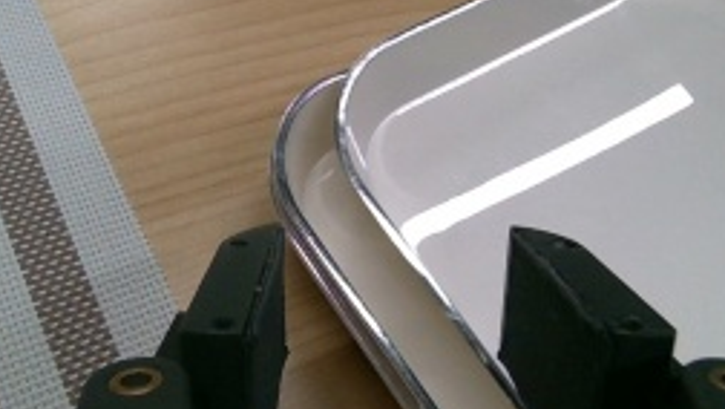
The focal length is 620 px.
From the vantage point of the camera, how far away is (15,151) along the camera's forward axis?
0.459 feet

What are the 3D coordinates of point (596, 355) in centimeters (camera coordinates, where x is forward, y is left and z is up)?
(7.2, -2.7, -1.7)

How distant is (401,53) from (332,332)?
79mm

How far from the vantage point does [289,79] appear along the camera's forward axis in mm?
176

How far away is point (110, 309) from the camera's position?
4.93 inches

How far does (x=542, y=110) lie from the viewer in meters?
0.187

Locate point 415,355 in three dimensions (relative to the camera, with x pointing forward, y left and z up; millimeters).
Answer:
(122, -10, -30)

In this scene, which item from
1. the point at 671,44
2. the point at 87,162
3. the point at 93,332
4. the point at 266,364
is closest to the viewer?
the point at 266,364

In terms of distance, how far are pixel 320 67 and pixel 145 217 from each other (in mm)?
70

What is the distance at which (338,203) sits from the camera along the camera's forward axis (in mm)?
147

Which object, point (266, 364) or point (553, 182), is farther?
point (553, 182)

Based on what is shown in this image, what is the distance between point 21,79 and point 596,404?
0.483 feet

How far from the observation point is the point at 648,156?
0.606 feet

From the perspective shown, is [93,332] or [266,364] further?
[93,332]

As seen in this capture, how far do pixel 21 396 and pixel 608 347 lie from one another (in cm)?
10.2

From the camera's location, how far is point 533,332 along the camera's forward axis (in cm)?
8.9

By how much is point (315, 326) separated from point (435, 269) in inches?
1.25

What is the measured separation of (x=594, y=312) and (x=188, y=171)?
0.343 feet

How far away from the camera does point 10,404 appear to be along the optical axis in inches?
4.33

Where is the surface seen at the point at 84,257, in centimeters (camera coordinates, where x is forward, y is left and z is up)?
(13.0, 5.9, -1.1)

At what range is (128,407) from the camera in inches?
2.40

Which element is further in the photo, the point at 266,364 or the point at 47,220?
the point at 47,220

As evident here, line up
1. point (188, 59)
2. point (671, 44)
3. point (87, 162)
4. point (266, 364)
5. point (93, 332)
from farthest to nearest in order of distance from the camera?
point (671, 44) > point (188, 59) > point (87, 162) > point (93, 332) > point (266, 364)
